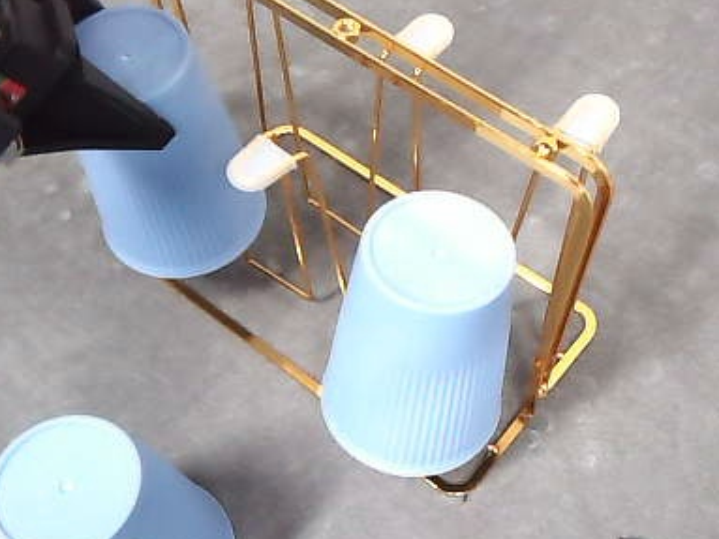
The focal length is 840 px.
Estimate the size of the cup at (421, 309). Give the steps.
Actual span ≈ 11.4 cm
Opposite edges: (402, 474), (435, 192)
Span in pixels = sqrt((435 - 402)^2 + (474 - 192)^2) = 284 px
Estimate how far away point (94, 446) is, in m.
0.312
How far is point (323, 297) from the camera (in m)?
0.466
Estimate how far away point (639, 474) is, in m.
0.412
